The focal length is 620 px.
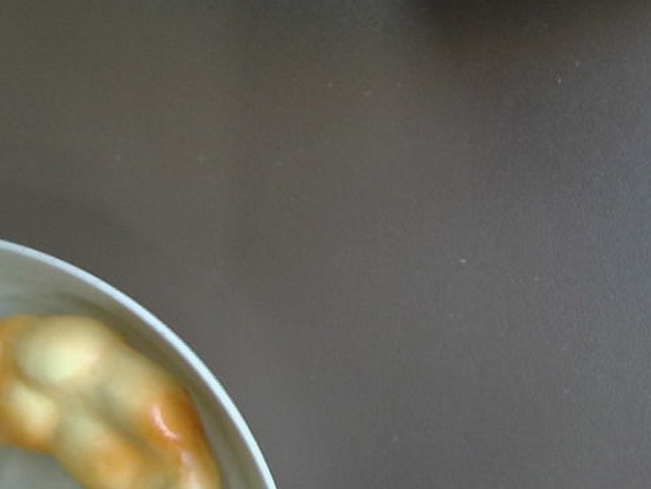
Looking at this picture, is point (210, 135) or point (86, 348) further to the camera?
point (210, 135)

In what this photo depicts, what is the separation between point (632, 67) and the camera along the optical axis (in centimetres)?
17.5

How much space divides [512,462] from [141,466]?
4.08 inches

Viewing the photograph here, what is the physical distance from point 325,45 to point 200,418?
0.111 meters

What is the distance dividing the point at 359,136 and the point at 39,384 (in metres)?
0.109

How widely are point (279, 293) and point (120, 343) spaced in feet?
0.152

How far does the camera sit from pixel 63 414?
0.160 m

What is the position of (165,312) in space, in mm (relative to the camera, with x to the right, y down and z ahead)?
(-48, 20, 186)

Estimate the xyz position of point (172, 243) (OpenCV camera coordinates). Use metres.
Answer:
(-0.046, 0.000, 0.185)

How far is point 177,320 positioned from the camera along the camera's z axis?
0.610ft

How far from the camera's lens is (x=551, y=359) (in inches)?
7.00

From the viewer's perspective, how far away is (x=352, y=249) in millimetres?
181

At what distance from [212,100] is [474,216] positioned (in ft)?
0.275

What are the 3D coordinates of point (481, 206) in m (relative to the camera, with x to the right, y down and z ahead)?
(0.045, -0.011, 0.179)

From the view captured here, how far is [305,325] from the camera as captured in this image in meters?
0.183

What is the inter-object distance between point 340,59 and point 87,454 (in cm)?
12.8

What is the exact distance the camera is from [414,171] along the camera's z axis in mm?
180

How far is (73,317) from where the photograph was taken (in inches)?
6.60

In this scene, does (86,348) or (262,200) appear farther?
(262,200)

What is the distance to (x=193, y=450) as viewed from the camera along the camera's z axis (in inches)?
6.40

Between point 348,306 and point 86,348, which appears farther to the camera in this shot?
point 348,306
